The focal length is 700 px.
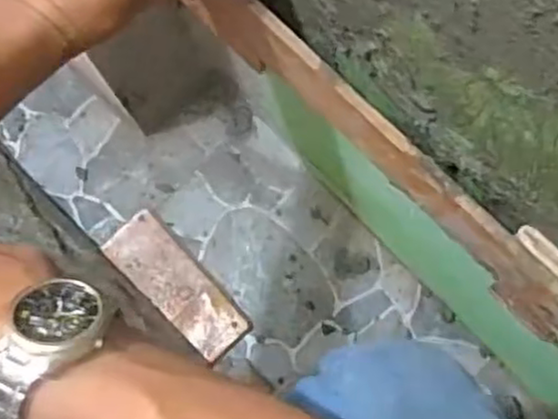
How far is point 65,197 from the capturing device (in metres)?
0.839

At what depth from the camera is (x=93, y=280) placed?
78.7cm

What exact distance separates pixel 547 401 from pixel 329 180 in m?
0.324

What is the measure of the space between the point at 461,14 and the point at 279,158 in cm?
49.9

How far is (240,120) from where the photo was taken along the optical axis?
0.836m

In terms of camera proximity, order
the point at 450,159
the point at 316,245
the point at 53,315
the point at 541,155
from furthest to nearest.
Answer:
the point at 316,245, the point at 450,159, the point at 541,155, the point at 53,315

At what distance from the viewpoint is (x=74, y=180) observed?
2.762 feet

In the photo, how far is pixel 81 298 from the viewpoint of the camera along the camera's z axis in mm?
291

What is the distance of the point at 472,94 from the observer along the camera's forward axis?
0.388m

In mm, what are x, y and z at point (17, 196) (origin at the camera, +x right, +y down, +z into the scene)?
(-298, -15, 811)

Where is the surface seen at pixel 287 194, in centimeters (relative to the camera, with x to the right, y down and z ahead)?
(1.0, -1.7, 81.3)

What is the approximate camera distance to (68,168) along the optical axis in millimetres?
844

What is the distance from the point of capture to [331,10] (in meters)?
0.452

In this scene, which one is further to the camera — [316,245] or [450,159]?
[316,245]

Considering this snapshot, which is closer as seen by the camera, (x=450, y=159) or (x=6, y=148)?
(x=450, y=159)

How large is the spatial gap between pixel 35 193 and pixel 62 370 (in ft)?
1.936

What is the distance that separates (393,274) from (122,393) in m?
0.538

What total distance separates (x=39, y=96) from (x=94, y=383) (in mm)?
660

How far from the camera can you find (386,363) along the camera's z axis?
13.87 inches

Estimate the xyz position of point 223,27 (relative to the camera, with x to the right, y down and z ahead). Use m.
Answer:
(-0.045, -0.146, 0.567)

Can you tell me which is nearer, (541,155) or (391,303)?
(541,155)

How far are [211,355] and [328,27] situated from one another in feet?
1.389

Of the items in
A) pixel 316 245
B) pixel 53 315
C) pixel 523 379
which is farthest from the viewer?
pixel 316 245
